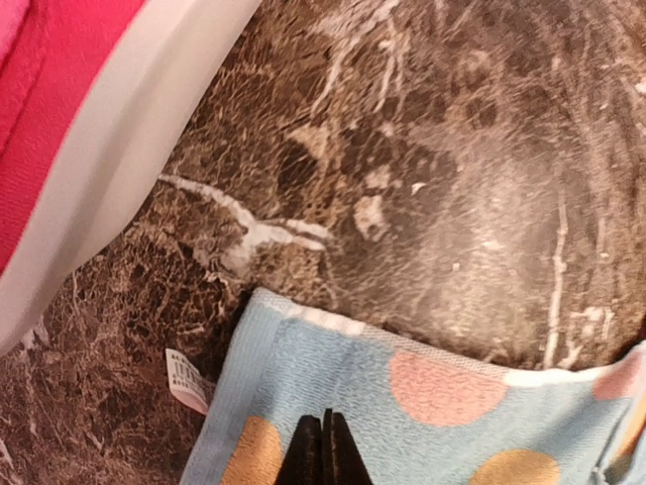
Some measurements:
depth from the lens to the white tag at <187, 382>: 5 inches
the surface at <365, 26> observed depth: 5 inches
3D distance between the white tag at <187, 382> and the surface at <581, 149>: 8 inches
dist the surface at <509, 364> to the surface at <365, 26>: 6 inches
